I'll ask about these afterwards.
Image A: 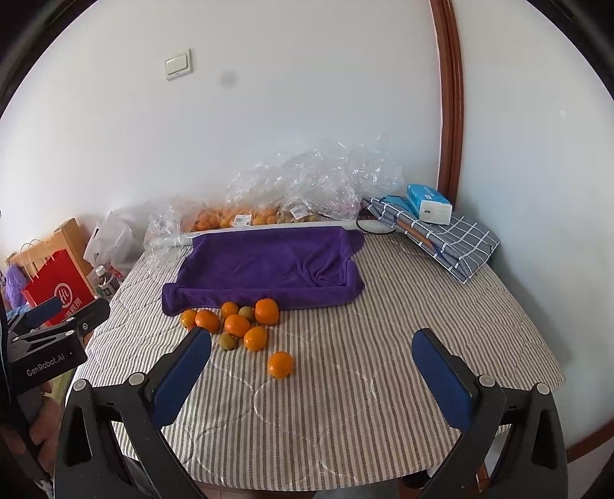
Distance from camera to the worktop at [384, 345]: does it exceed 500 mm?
no
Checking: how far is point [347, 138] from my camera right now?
Maybe 608 mm.
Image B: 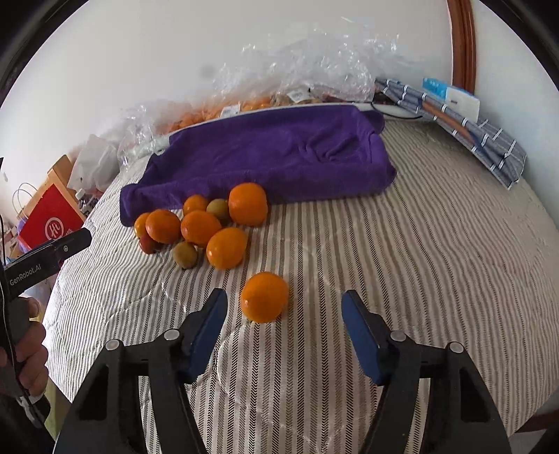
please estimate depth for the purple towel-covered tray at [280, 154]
Looks like 284 mm.
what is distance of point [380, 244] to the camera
177 mm, roughly.
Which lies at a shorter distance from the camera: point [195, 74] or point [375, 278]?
Point [375, 278] is closer to the camera.
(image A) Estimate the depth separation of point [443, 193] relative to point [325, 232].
152 mm more distance.
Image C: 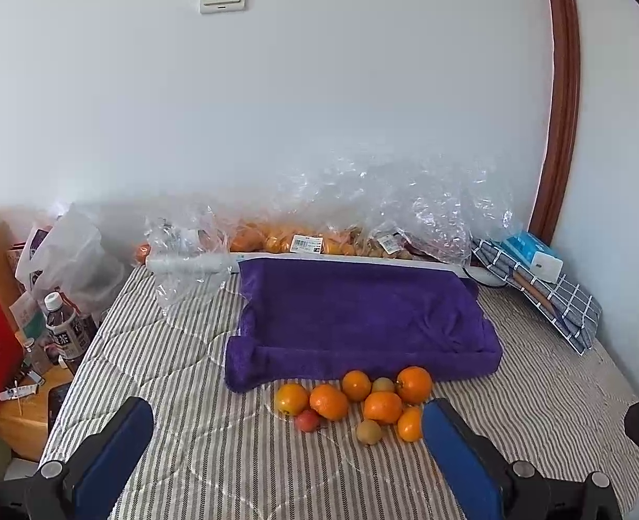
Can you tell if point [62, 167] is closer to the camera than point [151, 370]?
no
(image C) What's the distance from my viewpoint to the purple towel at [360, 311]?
The camera is 462 mm from the purple towel at [360, 311].
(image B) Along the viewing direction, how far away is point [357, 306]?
Its depth is about 92 mm.
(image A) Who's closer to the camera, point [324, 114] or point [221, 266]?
It's point [221, 266].
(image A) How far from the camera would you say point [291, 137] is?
About 596 mm.
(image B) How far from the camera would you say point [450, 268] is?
Somewhere near 144 mm.
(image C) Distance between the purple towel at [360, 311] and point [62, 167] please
My estimate is 696 mm.
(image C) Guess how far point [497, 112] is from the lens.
The camera is 617 mm from point [497, 112].
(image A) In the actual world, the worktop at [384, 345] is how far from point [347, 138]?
Just about 553 mm.
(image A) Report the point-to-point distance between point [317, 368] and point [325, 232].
About 314 mm, straight-line.
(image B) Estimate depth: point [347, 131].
Close to 299 mm.
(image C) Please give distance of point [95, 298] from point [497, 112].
967 mm or so.
